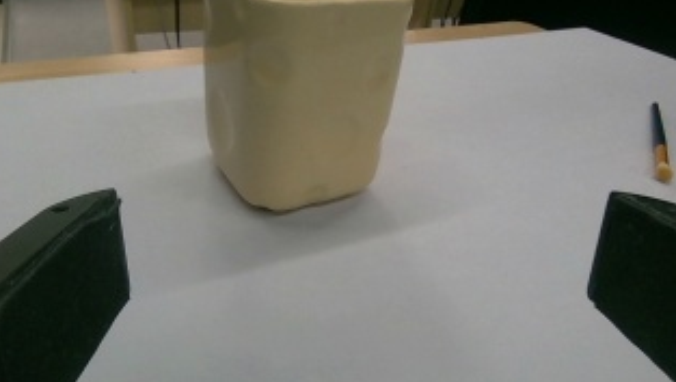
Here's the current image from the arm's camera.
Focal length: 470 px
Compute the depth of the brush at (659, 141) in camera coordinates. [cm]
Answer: Around 37.6 cm.
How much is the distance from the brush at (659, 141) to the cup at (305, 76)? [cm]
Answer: About 31.4 cm.
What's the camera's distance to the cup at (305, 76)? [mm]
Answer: 203 mm from the camera.
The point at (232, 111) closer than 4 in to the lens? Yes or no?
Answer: No.
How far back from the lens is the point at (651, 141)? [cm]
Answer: It's about 38.8 cm away.
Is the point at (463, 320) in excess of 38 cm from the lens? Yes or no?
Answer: No.
